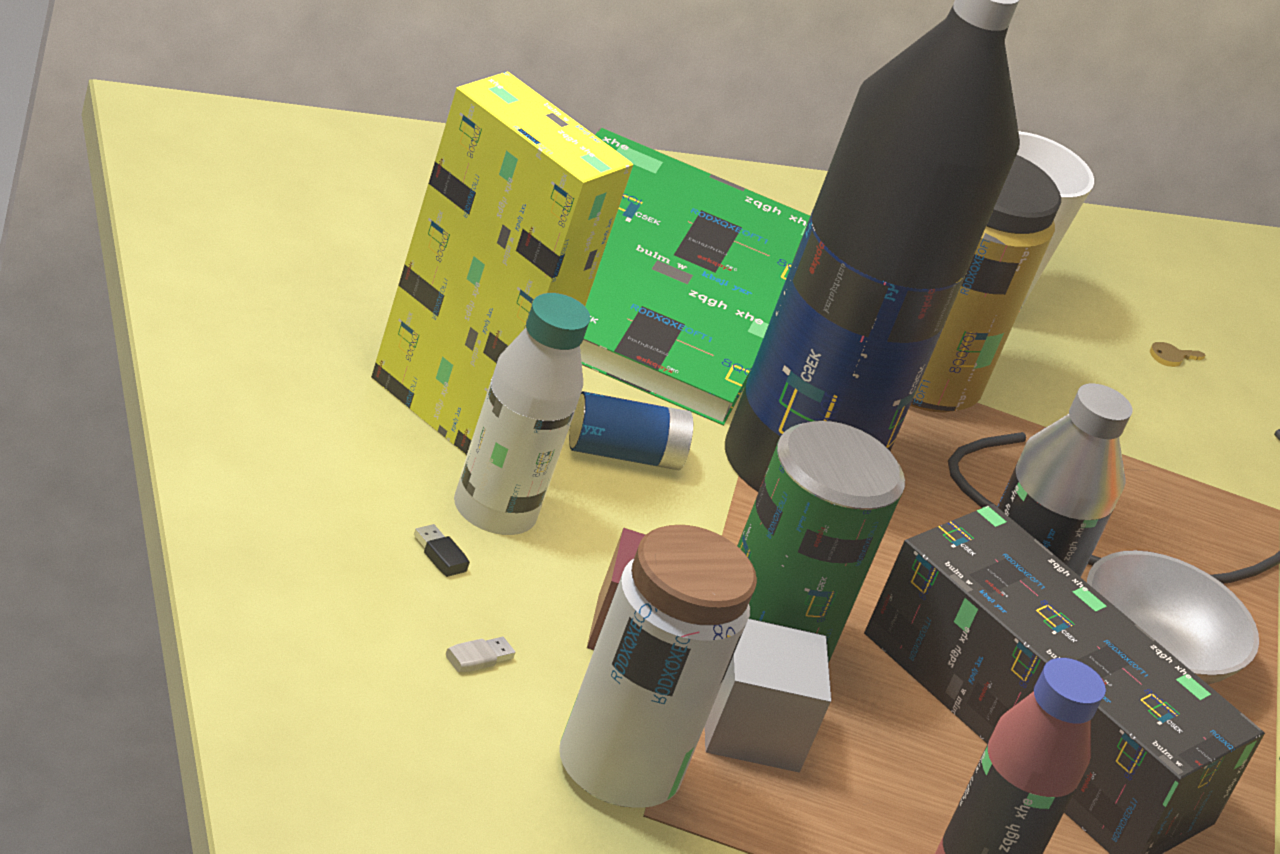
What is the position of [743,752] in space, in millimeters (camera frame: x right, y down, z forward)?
(50, 159, 1492)

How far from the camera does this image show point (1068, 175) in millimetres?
1874

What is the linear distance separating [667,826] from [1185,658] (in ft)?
1.19

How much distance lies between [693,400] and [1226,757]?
1.246ft

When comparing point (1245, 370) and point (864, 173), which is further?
point (1245, 370)

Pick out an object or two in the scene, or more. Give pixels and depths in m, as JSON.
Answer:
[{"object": "USB stick", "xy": [442, 550], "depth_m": 1.546}, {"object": "key", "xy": [1173, 354], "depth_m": 1.915}]

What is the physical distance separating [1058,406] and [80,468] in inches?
27.99

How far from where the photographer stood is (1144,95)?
2.14 m

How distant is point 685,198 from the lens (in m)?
1.87

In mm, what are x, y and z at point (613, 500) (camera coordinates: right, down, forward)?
(-14, 39, 1634)

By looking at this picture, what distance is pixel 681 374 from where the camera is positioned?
1.72 metres

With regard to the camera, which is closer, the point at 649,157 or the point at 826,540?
the point at 826,540

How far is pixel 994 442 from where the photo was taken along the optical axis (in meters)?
1.77

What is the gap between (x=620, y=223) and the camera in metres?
1.82

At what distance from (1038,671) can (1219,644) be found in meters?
0.18

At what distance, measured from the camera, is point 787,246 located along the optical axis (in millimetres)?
1858

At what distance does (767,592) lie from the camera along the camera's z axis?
152.1 centimetres

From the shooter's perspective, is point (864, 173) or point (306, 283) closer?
point (864, 173)
